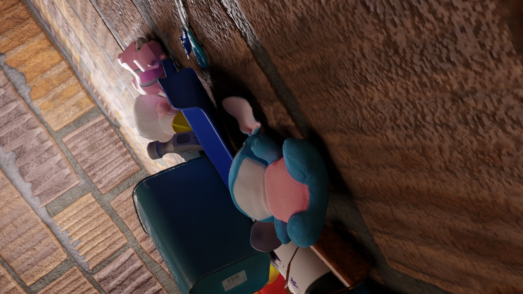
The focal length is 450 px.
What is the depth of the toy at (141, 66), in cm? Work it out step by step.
Opposite edges: (141, 37), (141, 94)
Physical size ≈ 11.2 cm
Apparent size = 94 - 37 = 57 px
Distance from the camera = focal length * physical size / apparent size = 450 * 11.2 / 57 = 88.4 cm
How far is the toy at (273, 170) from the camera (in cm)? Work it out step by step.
Opposite edges: (245, 99), (257, 249)
Physical size ≈ 19.9 cm
Apparent size = sqrt((257 - 245)^2 + (249 - 99)^2) = 150 px
Distance from the camera = focal length * physical size / apparent size = 450 * 19.9 / 150 = 59.7 cm
